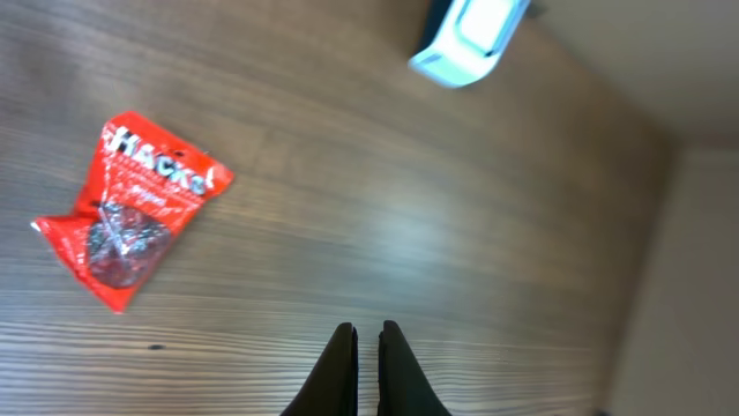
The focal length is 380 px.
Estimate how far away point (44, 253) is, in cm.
31.7
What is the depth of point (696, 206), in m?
0.844
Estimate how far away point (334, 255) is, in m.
0.457
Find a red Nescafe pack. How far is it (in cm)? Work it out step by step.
Pixel: (155, 178)
Edges: (70, 269), (180, 138)
Apparent span = √((180 − 70)² + (269 − 138)²) = 171 px
Physical span ≈ 13.7 cm
Depth = focal length × physical span / apparent span = 380 × 13.7 / 171 = 30.4 cm
